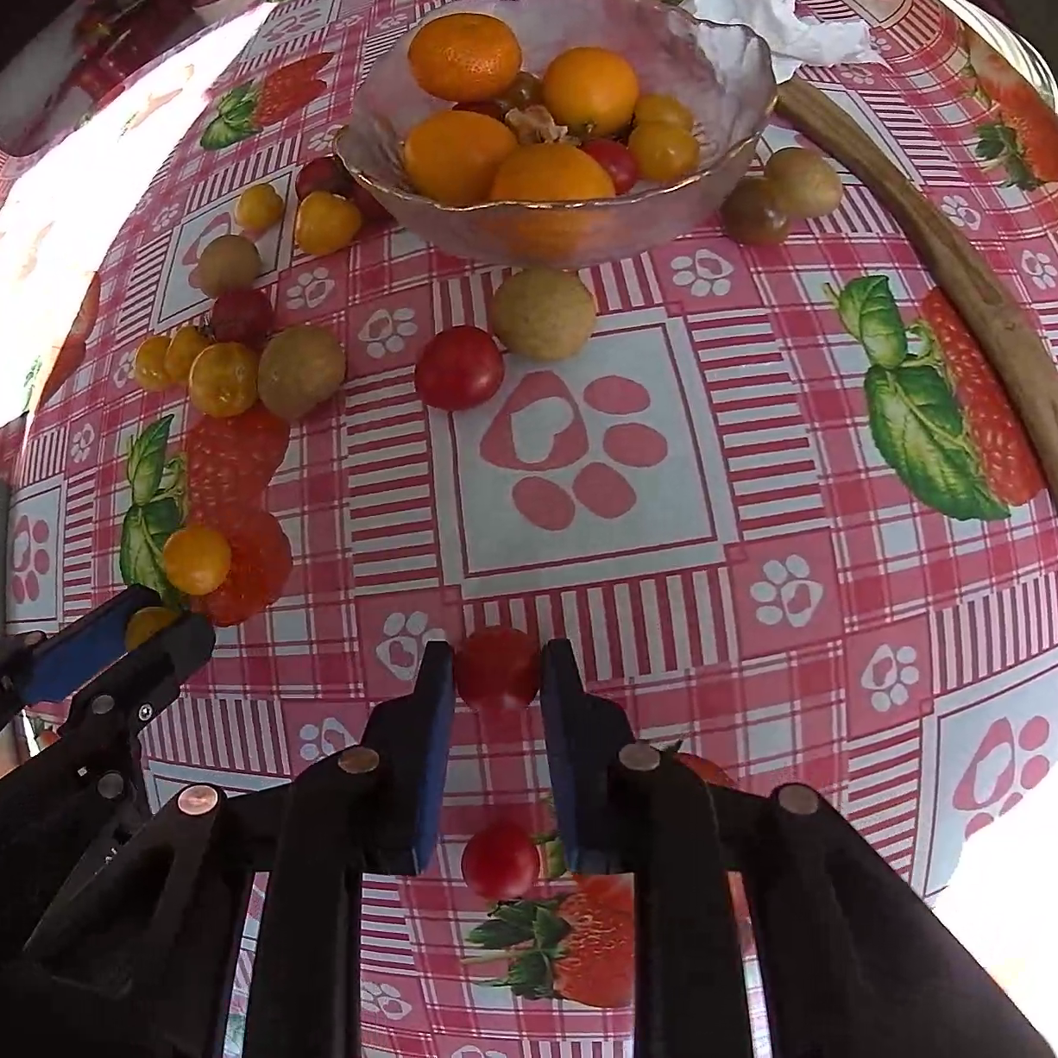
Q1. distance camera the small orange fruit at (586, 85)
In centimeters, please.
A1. 12.4

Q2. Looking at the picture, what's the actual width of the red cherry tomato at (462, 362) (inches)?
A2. 0.9

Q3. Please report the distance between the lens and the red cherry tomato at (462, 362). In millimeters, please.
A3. 128

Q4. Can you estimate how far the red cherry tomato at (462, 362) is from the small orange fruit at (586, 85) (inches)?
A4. 4.1

